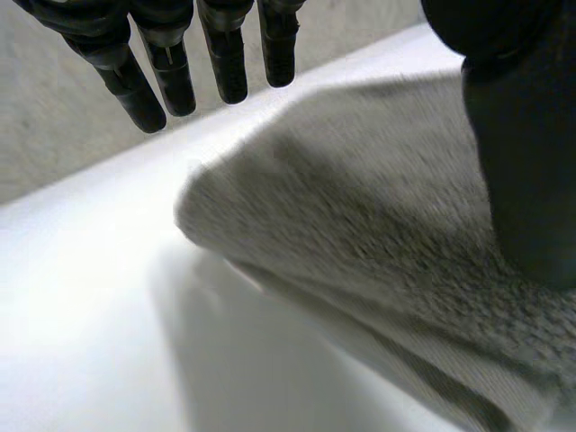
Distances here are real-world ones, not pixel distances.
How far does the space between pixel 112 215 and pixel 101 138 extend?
28.2 cm

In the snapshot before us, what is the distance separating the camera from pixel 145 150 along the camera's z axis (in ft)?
1.934

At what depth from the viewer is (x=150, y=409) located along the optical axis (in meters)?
0.210

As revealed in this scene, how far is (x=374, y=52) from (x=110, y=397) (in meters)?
0.724

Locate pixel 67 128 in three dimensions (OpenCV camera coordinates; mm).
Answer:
(-366, -150, 580)

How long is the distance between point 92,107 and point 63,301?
0.417m

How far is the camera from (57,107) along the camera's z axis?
56.4 cm

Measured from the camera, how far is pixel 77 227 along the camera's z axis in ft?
1.294

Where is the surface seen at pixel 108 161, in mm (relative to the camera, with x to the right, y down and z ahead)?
(-310, -99, 605)

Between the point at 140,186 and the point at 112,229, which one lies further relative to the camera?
the point at 140,186

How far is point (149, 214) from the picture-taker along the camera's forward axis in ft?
1.234

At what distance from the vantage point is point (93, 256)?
336 mm

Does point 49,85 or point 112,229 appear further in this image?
point 49,85

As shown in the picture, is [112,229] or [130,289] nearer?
[130,289]

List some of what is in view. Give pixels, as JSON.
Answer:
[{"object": "towel", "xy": [360, 233]}]

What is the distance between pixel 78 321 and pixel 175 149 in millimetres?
326

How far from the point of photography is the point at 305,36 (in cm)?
73.7

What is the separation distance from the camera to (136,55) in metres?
0.597
